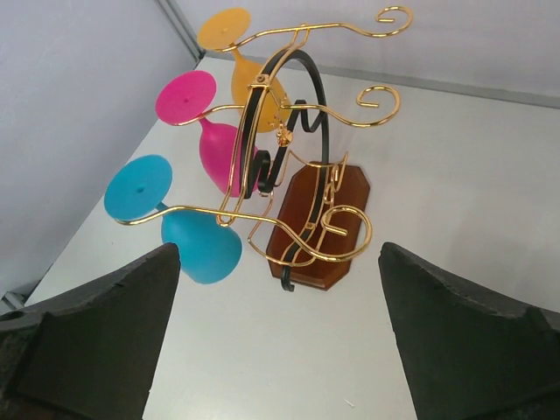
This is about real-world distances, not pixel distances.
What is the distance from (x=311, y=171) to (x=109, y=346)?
1.788 feet

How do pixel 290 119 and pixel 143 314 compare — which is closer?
pixel 143 314

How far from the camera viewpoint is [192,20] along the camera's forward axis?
0.83 metres

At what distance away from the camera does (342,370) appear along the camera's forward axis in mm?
461

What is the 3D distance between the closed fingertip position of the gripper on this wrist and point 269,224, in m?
0.45

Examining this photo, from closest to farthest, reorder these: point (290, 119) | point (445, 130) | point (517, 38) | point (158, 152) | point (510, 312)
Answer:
point (510, 312)
point (290, 119)
point (517, 38)
point (445, 130)
point (158, 152)

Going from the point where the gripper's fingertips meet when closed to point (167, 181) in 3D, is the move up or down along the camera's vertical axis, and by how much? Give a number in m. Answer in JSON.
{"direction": "up", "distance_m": 0.044}

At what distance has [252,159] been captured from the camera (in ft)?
1.05

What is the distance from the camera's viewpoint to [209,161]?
0.45m

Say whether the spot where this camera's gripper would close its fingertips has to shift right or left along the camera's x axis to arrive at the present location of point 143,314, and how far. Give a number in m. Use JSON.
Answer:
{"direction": "left", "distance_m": 0.043}

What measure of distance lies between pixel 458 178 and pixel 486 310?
0.51 meters

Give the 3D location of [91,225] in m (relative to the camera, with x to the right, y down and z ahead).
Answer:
(-0.416, 0.034, 0.738)

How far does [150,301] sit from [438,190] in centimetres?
51.2

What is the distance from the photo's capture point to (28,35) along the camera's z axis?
619mm

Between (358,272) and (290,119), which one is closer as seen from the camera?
(290,119)

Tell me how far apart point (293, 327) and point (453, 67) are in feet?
1.69

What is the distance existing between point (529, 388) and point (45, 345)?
9.1 centimetres

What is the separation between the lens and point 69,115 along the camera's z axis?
2.356ft

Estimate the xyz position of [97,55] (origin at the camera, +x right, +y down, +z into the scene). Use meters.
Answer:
(-0.398, -0.331, 0.726)

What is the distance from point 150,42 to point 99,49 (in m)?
0.13

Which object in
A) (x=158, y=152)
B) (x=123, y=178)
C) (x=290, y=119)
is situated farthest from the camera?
(x=158, y=152)

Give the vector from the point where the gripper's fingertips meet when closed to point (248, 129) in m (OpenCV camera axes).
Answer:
(-0.029, -0.090, 0.164)

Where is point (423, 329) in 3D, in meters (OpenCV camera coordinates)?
(0.043, 0.037, 0.104)

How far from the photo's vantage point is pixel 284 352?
49.4cm

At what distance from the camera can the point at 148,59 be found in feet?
2.70

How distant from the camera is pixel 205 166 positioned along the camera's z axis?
466mm

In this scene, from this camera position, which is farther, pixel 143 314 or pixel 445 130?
pixel 445 130
